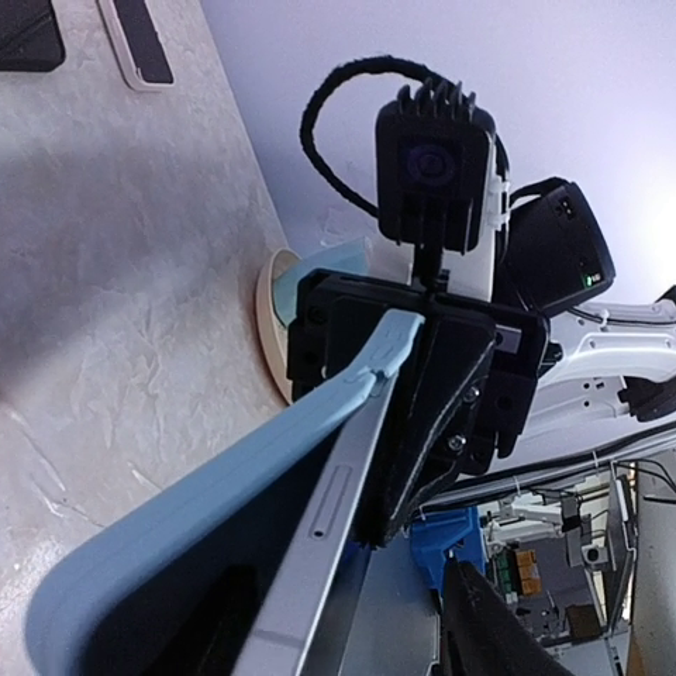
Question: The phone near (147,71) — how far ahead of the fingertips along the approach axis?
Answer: approximately 348 millimetres

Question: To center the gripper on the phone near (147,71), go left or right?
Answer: left

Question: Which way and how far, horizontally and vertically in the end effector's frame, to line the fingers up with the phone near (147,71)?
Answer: 162 millimetres left, 133 millimetres up

